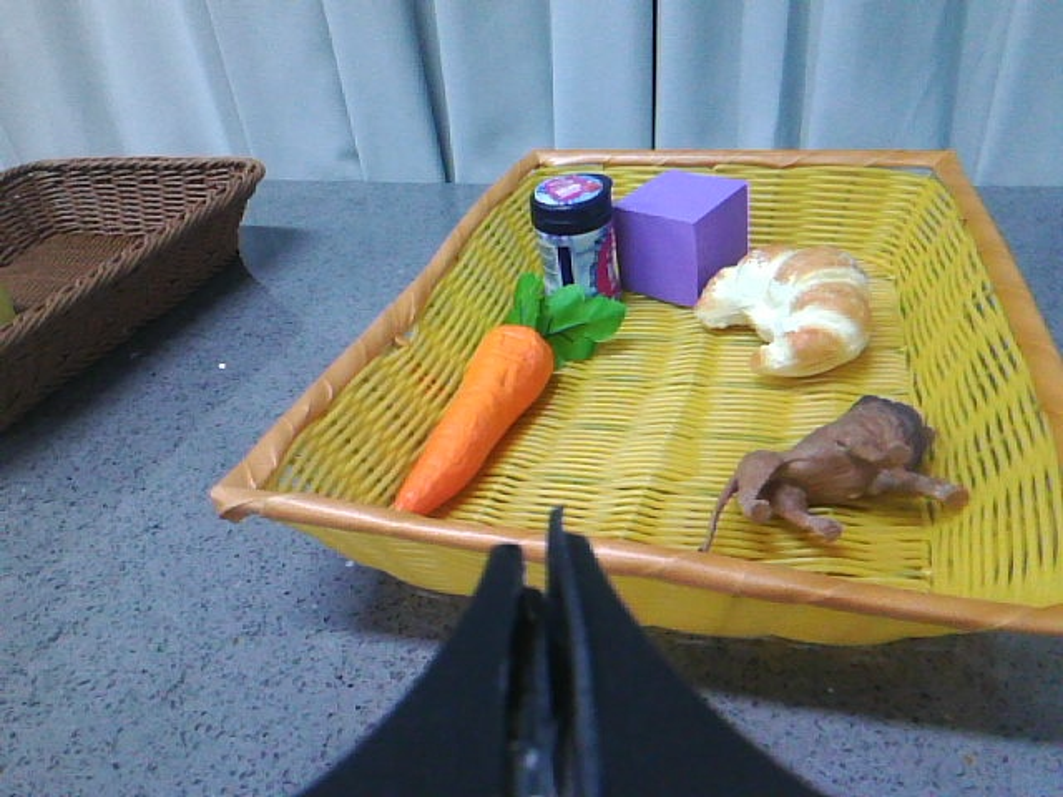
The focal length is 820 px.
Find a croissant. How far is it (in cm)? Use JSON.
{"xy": [803, 298], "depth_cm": 43.1}
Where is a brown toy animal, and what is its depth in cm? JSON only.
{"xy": [866, 452], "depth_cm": 33.0}
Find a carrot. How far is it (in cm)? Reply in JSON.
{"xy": [552, 331], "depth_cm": 46.2}
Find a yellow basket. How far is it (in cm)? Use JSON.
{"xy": [636, 435], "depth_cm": 40.8}
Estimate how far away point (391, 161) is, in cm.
77.7
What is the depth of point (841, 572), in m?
0.320
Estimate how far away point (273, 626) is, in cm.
33.2
